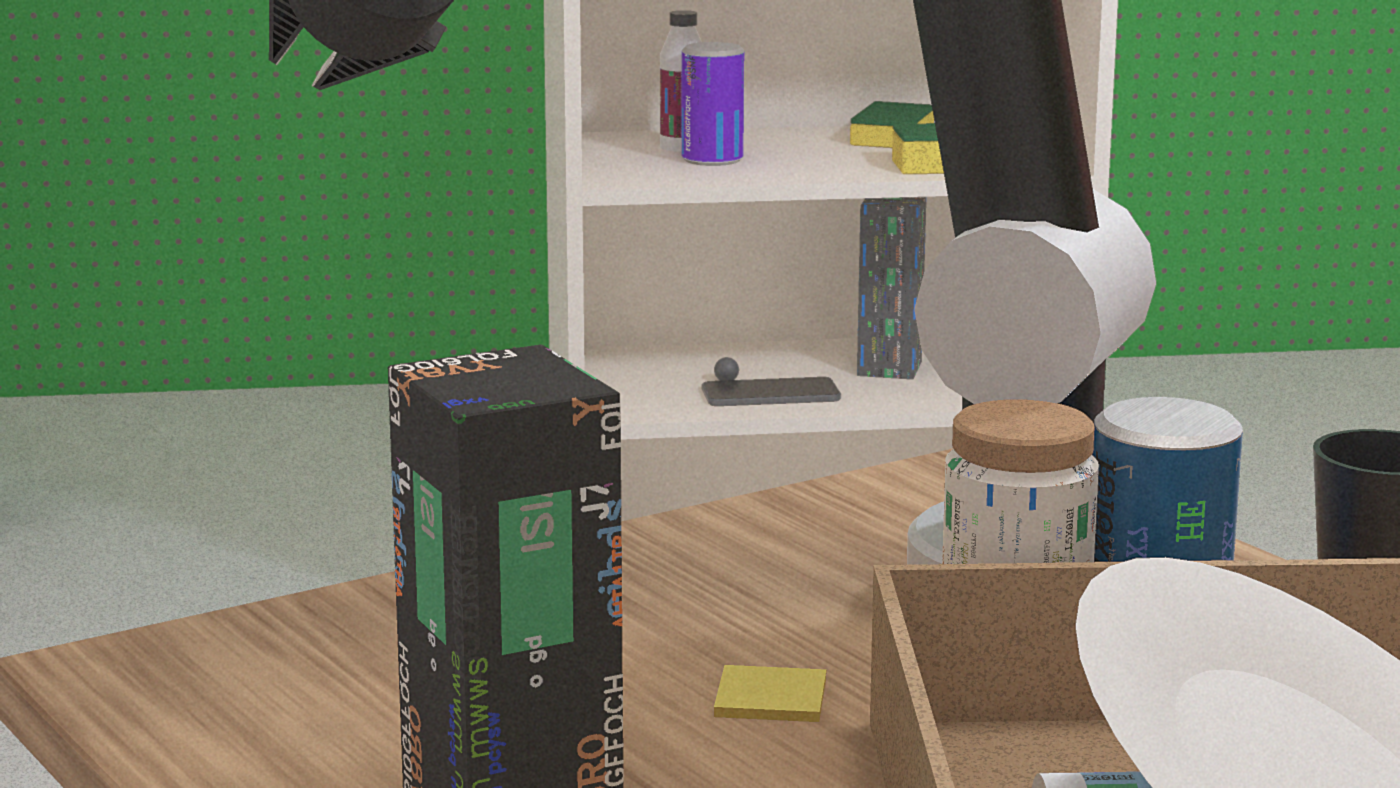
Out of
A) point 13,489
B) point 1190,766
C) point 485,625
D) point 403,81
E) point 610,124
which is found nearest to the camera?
point 1190,766

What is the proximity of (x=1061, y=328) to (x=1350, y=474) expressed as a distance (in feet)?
0.488

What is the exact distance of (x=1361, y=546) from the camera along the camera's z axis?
47.20 inches

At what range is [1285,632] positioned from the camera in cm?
101.6

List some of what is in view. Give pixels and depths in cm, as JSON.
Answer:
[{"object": "tile", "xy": [770, 693], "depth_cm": 116.1}]

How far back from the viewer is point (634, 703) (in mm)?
1162

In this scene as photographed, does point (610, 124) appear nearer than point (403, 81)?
Yes

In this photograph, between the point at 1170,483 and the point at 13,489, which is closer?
the point at 1170,483

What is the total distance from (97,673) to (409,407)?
286 mm

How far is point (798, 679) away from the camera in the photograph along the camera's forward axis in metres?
1.176

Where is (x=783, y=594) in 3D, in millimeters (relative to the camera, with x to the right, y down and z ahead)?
(42, 100, 1288)

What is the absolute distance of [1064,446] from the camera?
1.122 m

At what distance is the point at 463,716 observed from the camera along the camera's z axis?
98.9cm

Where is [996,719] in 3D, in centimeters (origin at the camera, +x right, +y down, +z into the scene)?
(13.0, 14.3, 113.7)

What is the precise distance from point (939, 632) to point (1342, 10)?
2.846 m

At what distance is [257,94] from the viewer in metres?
3.600

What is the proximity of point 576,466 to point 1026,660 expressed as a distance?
0.844ft

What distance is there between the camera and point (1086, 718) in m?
1.139
